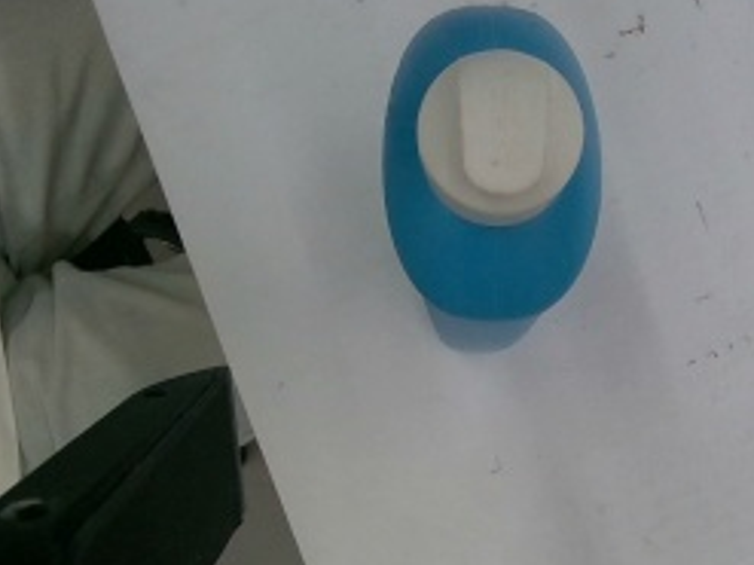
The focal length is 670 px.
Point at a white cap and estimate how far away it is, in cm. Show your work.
Position in the image: (502, 117)
Opposite edges: (500, 50), (500, 224)
Size in pixels = 224 - 50 = 174 px
Real size: about 3.2 cm
Depth = focal length * real size / size in pixels = 670 * 3.2 / 174 = 12.3 cm
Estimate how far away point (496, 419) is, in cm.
31.8
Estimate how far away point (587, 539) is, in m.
0.317
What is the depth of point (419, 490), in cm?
31.6
